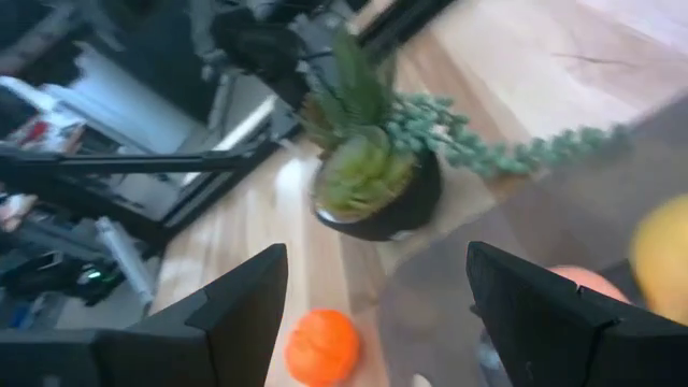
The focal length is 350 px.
distance left right from fingers to the yellow toy lemon at column 660, row 238, in cm?
Answer:
11.2 centimetres to the right
remaining TCP advance to the yellow toy lemon at column 660, row 238, in cm?
Answer:
2.5 centimetres
